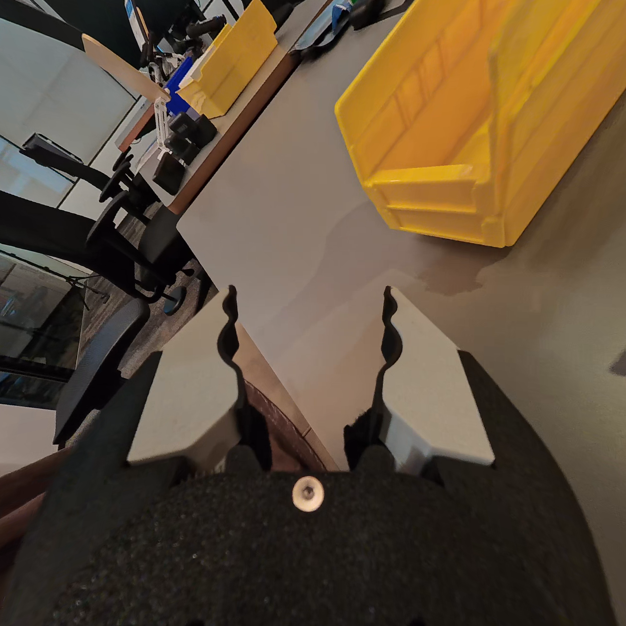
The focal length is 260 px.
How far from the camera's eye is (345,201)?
332 mm

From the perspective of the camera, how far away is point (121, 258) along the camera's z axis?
3.726 feet

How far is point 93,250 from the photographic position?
1.030 metres

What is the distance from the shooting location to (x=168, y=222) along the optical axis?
1.181 meters

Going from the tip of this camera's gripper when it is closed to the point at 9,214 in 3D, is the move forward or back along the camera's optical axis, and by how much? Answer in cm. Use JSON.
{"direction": "forward", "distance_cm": 79.9}

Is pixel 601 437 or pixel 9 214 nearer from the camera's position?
pixel 601 437

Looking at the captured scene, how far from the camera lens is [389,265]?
25.3 cm

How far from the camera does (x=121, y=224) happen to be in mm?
4107

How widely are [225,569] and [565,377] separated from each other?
0.193 m

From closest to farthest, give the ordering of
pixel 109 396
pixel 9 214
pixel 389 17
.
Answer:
pixel 109 396
pixel 389 17
pixel 9 214

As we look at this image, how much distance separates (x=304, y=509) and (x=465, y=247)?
230 millimetres

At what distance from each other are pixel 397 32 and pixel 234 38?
80.8cm

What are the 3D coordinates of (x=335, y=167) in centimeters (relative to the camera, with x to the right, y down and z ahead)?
(3.3, -20.8, 37.6)

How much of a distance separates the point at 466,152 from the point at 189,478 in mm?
289

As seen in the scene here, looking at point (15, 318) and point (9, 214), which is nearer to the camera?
point (9, 214)

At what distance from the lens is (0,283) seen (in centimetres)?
323.8

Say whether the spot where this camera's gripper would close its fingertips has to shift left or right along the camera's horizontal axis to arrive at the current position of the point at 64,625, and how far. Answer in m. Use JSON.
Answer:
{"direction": "left", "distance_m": 0.034}

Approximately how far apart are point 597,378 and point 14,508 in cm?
55.9

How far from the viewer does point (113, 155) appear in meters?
3.901

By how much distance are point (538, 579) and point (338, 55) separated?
76.9 centimetres

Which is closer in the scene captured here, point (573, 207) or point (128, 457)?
point (128, 457)

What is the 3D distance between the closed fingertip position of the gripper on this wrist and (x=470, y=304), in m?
0.127

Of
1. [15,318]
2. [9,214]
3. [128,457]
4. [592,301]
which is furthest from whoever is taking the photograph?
[15,318]

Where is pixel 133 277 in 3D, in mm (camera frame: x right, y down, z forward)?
(-802, -157, 1175)

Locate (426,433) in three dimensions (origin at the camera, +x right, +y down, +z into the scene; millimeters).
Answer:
(28, 29, 64)

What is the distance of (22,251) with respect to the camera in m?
3.439

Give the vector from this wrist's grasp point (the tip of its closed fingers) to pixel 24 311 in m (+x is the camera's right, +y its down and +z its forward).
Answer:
(-3.673, -0.004, 3.193)
